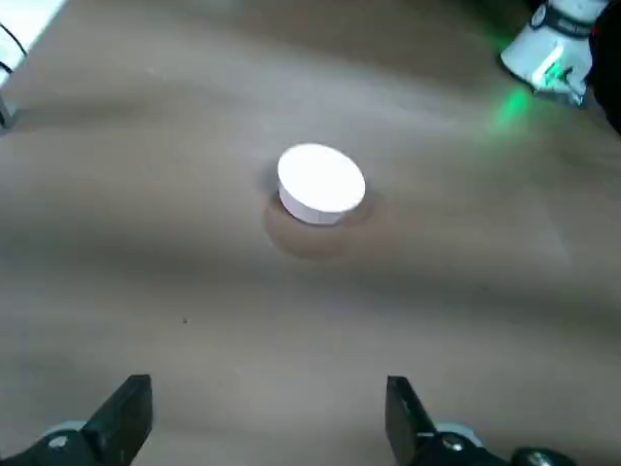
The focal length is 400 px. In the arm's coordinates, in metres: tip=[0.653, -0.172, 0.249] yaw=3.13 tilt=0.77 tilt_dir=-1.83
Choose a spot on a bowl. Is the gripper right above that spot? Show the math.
Bowl: at (319, 183)
Going straight down, the gripper lands at: (225, 464)
Error right in the picture ~ 0.083 m
Error up in the picture ~ 0.325 m
Picture right, in the arm's axes = (cos(yaw), sin(yaw)) = (cos(3.13), sin(3.13)) = (-1.000, 0.012)
Picture up, in the arm's axes = (-sin(yaw), cos(yaw)) = (-0.012, -1.000)
Move = error right * picture right + error up * picture up = 0.083 * (-1.000, 0.012) + 0.325 * (-0.012, -1.000) = (-0.087, -0.324) m
Target = tip + move = (0.653, -0.172) + (-0.087, -0.324) = (0.566, -0.496) m
Length of the move = sqrt((-0.087)**2 + (-0.324)**2) = 0.335 m
Lined up (within 0.02 m)? 0.335 >= 0.02, so no
